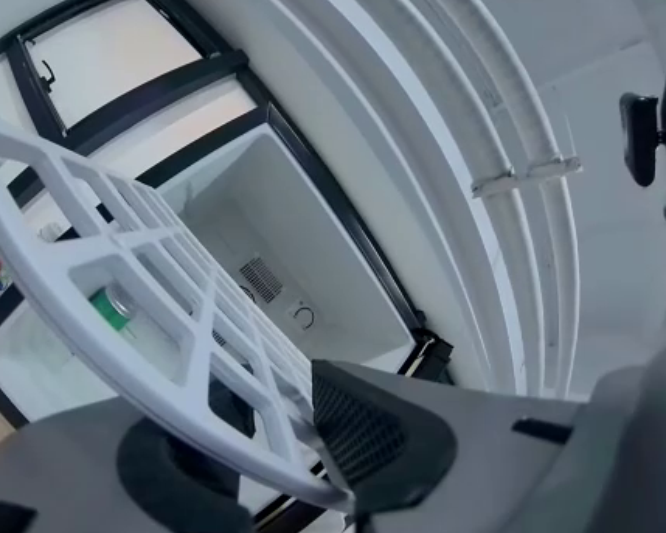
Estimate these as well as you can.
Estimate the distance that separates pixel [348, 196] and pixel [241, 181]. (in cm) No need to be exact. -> 85
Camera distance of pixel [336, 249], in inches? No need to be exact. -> 12
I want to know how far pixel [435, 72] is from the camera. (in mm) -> 647
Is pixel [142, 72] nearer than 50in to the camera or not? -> yes
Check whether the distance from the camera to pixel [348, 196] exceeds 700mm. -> yes
